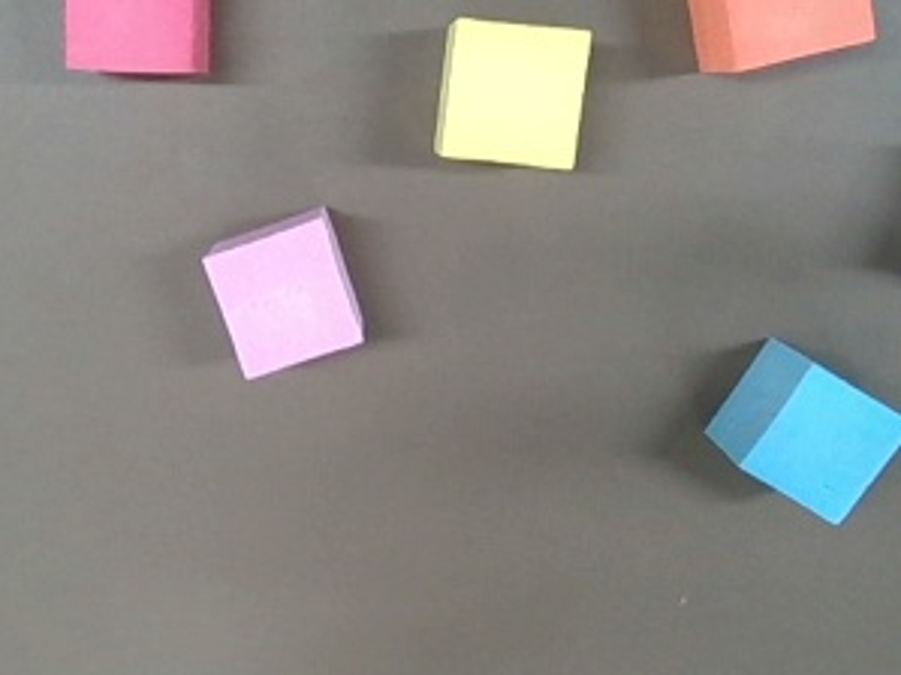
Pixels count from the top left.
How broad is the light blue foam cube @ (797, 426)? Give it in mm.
~78 millimetres.
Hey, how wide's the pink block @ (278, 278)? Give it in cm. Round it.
~6 centimetres.
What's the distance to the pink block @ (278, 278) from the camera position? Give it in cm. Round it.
~55 centimetres.
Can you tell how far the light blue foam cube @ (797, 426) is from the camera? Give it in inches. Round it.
~22 inches.
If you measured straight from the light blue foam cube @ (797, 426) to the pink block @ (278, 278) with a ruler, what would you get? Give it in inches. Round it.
~10 inches.
